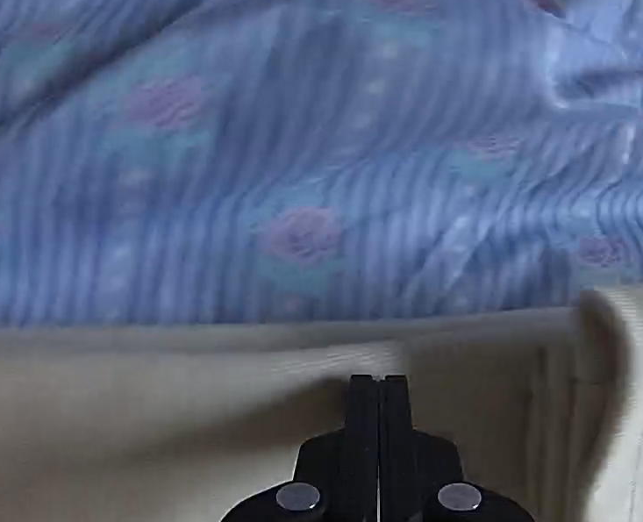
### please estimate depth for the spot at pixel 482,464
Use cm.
12.6 cm

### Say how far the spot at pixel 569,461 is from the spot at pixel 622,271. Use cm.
8.1 cm

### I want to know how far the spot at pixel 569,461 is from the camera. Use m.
0.110 m

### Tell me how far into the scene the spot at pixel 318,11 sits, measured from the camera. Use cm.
12.5 cm

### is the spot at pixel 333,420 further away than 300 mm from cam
No

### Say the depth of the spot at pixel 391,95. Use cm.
13.1 cm

